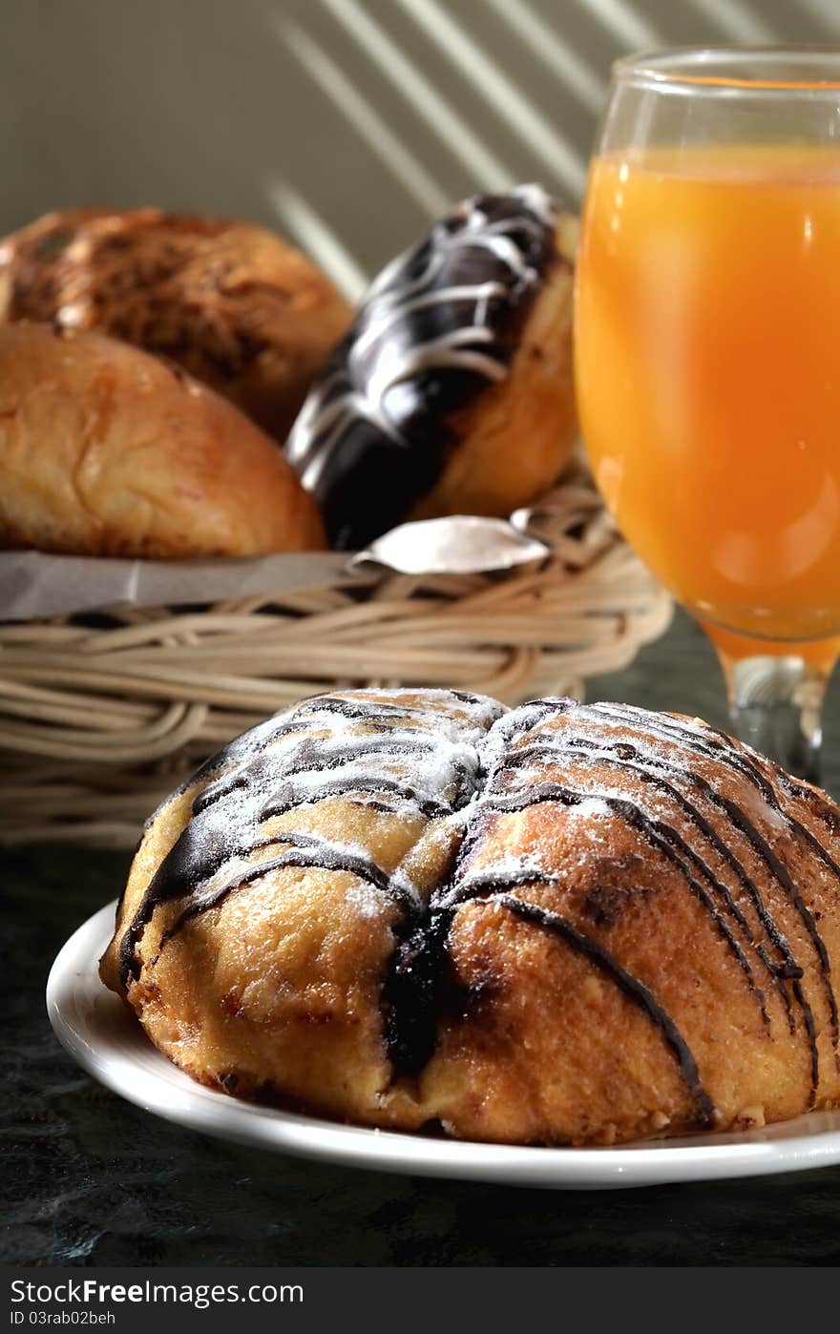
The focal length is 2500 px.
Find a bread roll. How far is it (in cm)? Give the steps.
Pixel: (451, 375)
Opposite edges: (344, 546), (555, 204)
Apparent size = √((555 - 344)² + (546 - 204)²) = 402 px
Actual size ≈ 9.0 cm
Depth = focal length × actual size / apparent size = 2500 × 9.0 / 402 = 56.0 cm
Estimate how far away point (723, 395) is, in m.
0.467
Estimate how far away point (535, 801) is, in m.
0.388
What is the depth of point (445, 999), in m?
0.374
